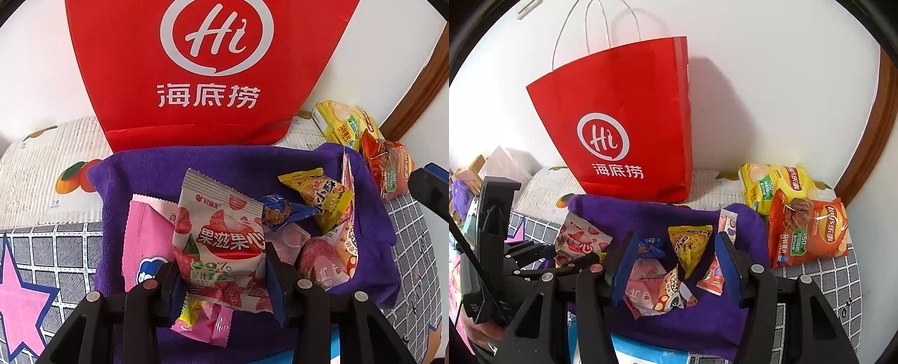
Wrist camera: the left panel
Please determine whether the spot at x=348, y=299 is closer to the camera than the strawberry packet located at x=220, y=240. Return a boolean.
True
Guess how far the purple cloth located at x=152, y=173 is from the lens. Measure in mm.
Roughly 189 millimetres.
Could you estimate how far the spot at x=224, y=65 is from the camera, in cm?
It's about 14.2 centimetres away.
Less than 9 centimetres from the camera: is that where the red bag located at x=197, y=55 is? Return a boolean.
False
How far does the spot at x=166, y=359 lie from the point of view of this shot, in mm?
Roughly 101 millimetres from the viewpoint.
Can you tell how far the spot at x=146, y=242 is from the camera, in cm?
About 11.9 centimetres from the camera.
